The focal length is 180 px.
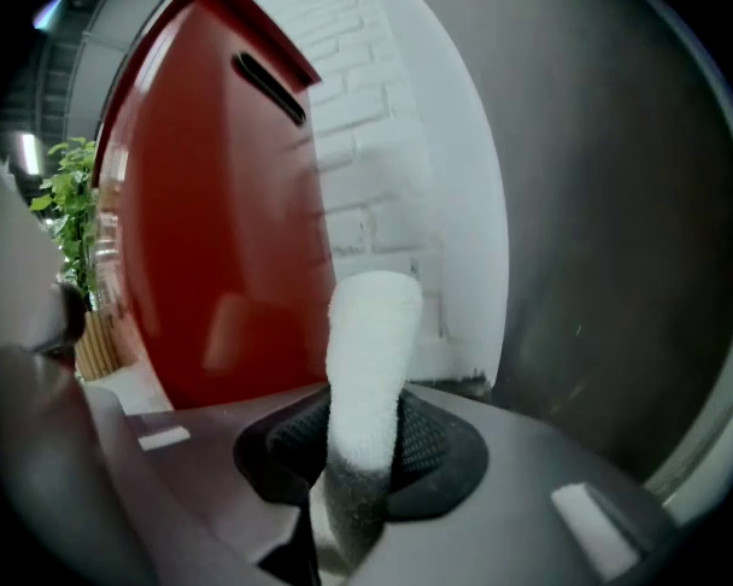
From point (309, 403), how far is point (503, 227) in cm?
25.6

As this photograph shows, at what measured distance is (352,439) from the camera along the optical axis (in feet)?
0.248

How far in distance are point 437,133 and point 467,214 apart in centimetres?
11.1

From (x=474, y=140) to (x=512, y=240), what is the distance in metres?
0.132

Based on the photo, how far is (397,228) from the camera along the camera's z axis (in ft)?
0.772

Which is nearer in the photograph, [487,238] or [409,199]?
[487,238]

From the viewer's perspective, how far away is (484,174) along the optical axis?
0.171 meters

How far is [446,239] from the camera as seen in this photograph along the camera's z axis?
8.31 inches

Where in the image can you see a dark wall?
(609, 230)

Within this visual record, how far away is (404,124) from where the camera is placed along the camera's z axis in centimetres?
19.5

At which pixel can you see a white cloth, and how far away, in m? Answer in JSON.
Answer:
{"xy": [367, 378], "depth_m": 0.085}

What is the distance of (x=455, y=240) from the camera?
0.207 m

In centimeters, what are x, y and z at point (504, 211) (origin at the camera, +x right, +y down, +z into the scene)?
(16.6, -9.8, 17.7)

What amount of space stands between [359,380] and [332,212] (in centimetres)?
24.0

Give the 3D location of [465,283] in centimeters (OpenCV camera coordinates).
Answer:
(12.7, -1.2, 21.5)

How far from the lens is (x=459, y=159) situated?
0.175 metres

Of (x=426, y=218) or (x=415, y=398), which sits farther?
(x=426, y=218)

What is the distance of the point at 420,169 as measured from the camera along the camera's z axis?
0.207 meters
